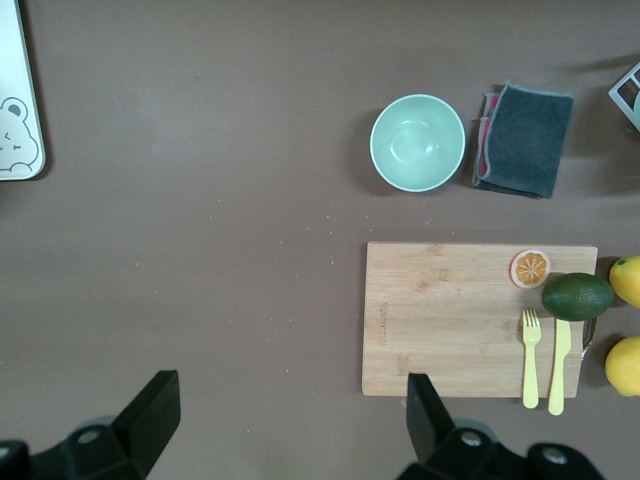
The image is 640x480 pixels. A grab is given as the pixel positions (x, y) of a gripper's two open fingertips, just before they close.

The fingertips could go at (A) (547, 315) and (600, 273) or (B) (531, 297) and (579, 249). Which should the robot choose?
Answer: A

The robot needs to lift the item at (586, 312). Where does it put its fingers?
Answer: [[546, 315], [601, 274]]

